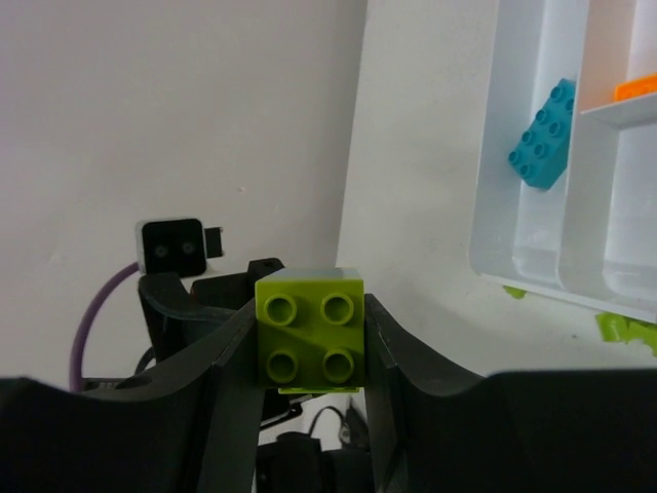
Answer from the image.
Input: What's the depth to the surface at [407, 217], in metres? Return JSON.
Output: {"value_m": 0.471}
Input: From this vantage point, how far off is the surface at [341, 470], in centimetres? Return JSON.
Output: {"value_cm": 45.8}
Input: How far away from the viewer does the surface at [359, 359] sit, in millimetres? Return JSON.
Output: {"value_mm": 115}
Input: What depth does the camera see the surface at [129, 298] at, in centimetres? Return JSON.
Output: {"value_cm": 65.1}
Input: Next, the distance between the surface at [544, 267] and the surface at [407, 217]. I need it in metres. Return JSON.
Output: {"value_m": 0.207}
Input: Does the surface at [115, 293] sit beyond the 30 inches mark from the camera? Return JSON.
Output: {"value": false}
